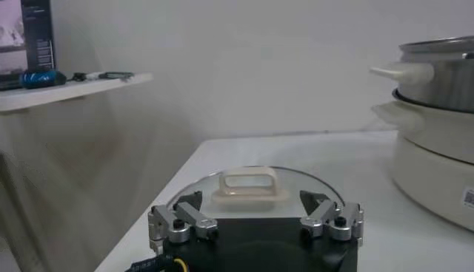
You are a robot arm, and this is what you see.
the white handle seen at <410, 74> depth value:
29 centimetres.
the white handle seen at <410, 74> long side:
8 centimetres.
